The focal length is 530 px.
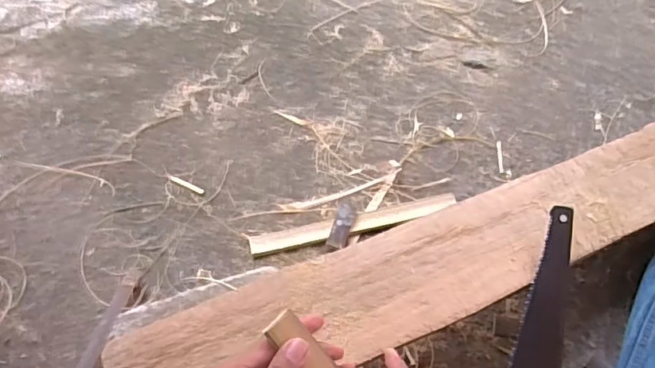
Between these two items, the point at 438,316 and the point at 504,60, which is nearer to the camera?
the point at 438,316

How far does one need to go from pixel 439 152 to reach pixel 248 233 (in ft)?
1.046

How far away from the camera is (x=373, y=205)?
0.775 metres

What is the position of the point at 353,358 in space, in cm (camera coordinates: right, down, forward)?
(2.7, 18.0, 52.8)

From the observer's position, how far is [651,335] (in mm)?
572

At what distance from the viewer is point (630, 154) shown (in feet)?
2.316

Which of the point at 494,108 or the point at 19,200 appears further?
the point at 494,108

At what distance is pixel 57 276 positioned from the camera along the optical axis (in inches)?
28.14

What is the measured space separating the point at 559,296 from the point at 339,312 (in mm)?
252

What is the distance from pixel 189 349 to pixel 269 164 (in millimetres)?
362

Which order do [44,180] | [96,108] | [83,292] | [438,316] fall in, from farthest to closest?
[96,108] → [44,180] → [83,292] → [438,316]

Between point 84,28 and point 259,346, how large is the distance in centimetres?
77.4

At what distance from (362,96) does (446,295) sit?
419 millimetres

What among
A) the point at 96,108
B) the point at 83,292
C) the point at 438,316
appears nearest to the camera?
the point at 438,316

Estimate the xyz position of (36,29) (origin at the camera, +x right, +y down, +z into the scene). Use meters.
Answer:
(-0.495, -0.258, 0.952)

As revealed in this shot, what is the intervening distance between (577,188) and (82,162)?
2.289 ft

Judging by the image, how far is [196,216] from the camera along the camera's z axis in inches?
30.04

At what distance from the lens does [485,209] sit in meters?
0.639

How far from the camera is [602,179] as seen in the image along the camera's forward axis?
680mm

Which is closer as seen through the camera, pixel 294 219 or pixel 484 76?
pixel 294 219

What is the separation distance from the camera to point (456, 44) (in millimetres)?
943

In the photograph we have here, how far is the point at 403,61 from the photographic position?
3.031 feet

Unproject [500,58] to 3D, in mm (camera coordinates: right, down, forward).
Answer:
(294, -210, 919)
